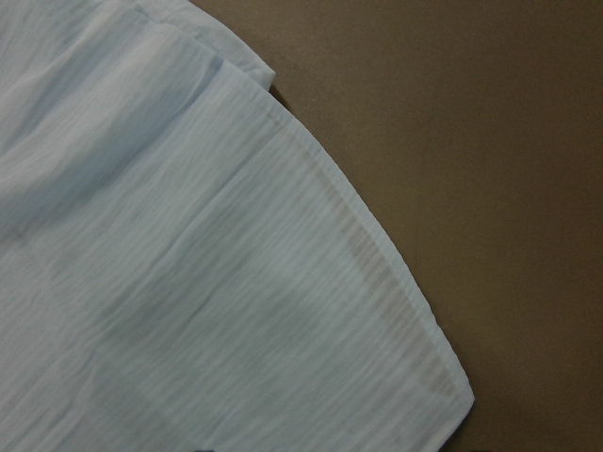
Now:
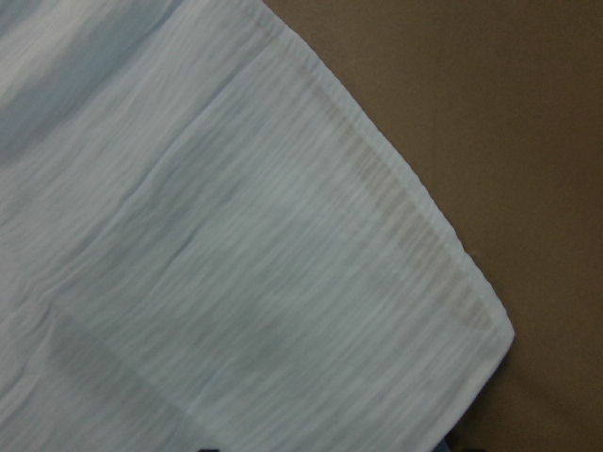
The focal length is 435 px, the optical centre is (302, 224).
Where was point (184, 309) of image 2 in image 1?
[201, 361]
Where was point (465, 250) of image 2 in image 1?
[438, 324]
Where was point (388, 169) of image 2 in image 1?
[376, 247]
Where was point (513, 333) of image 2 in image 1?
[473, 399]
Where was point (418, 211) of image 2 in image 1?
[400, 287]
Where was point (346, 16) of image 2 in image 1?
[345, 106]
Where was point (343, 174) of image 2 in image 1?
[337, 251]
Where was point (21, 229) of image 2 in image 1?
[69, 284]
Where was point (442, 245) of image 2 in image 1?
[417, 319]
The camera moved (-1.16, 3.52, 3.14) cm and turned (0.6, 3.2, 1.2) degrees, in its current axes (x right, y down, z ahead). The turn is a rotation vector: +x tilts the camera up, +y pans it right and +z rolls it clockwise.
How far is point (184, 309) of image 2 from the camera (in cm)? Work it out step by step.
Match in image 1: (201, 361)
Lens distortion: small
With the camera's turn undone = (201, 361) rotated by (-0.6, -3.2, -1.2) degrees = (178, 370)
Disparity in y = 370 - 309 = 61 px
Pixels from centre = 370 - 224 = 146 px
Depth = (focal length * move down - pixels from centre * move ahead) / disparity = (435 * 3.52 - 146 * 3.14) / 61 = (1531.2 - 458.44) / 61 = 1072.76 / 61 = 17.6 cm
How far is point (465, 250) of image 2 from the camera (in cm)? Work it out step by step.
Match in image 1: (438, 324)
Lens distortion: small
With the camera's turn undone = (438, 324) rotated by (-0.6, -3.2, -1.2) degrees = (414, 325)
Disparity in y = 325 - 250 = 75 px
Pixels from centre = 325 - 224 = 101 px
Depth = (focal length * move down - pixels from centre * move ahead) / disparity = (435 * 3.52 - 101 * 3.14) / 75 = (1531.2 - 317.14) / 75 = 1214.06 / 75 = 16.2 cm
